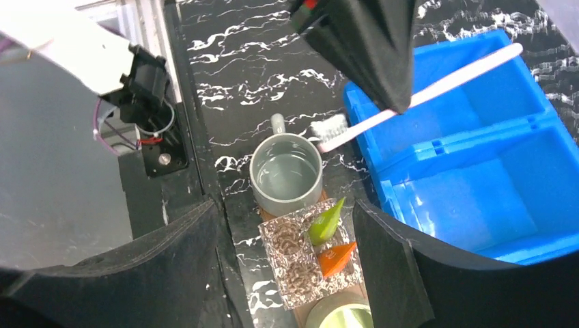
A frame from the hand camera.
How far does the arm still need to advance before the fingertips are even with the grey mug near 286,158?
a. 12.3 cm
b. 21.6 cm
b
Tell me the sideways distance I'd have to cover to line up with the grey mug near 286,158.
Right 0.5 cm
